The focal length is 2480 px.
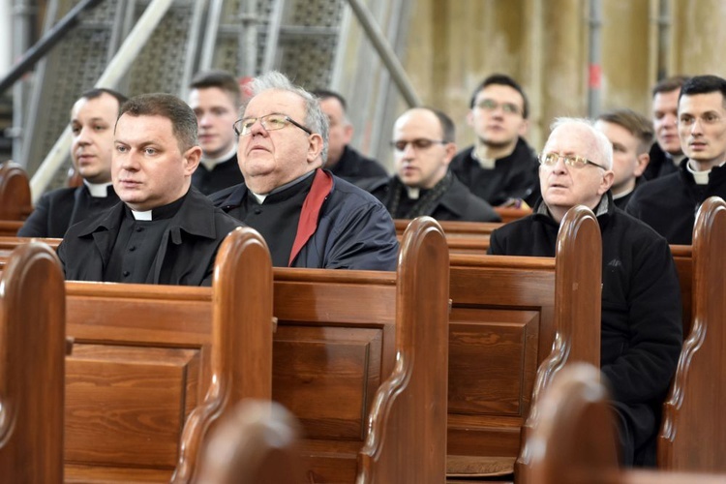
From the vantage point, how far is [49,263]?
453 centimetres

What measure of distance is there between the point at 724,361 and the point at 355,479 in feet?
5.51

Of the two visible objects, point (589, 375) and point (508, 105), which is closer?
point (589, 375)

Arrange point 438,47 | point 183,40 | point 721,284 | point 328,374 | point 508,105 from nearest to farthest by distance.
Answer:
point 328,374 → point 721,284 → point 508,105 → point 183,40 → point 438,47

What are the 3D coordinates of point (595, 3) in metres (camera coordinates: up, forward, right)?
(1.71, 17.83, 1.67)

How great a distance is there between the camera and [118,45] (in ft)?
49.5

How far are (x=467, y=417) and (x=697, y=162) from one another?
291 centimetres

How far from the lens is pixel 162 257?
609 cm

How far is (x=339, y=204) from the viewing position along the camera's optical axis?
7098 millimetres

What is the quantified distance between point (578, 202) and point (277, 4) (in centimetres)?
759

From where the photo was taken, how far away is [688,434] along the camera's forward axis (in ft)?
22.4

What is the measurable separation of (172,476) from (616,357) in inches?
90.3

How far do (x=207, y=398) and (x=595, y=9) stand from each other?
13290mm

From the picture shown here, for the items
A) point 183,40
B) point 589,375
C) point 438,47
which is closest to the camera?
point 589,375

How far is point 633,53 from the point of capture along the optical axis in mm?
18578

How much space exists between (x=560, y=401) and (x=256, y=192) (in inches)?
178

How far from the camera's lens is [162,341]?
200 inches

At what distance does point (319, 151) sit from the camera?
739 cm

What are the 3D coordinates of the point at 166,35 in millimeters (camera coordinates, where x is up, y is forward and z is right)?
(1251, 15023, -1193)

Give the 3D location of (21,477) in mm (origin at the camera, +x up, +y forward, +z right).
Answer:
(-414, 4359, -600)

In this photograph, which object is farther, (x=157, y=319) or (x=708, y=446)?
(x=708, y=446)

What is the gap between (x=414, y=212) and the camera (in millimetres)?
10641

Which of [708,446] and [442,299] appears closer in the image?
[442,299]
